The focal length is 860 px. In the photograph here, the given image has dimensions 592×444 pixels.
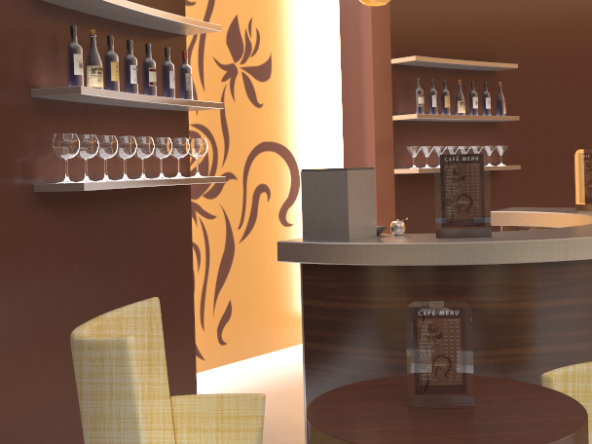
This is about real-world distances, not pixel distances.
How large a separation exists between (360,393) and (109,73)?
2.14 m

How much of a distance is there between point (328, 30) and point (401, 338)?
4048 mm

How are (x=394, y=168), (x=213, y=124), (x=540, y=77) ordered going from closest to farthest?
(x=213, y=124) < (x=394, y=168) < (x=540, y=77)

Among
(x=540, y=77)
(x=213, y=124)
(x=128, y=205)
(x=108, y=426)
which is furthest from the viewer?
(x=540, y=77)

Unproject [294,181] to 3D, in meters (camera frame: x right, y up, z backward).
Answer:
(-0.01, 0.33, -7.03)

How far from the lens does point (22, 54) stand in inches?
148

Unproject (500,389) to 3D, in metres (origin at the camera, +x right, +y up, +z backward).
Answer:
(0.69, -0.57, -2.94)

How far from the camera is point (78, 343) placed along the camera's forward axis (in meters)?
2.45

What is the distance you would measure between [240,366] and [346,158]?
2470mm

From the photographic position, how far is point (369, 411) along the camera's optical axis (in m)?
2.75

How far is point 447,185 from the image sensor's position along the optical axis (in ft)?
13.2

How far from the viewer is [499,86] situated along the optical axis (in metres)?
7.35

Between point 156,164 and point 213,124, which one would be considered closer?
point 156,164

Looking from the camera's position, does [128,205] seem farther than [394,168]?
No

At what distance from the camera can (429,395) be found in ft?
9.08

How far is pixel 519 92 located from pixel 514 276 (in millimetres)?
4185

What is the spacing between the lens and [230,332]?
6.50 meters

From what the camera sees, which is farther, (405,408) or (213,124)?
(213,124)

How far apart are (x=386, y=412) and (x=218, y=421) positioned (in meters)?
0.62

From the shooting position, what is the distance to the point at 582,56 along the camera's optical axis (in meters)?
7.98

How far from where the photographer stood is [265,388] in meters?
5.75

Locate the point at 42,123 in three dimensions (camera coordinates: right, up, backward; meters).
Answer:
(-1.15, 0.45, -3.92)

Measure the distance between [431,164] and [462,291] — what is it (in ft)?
10.9
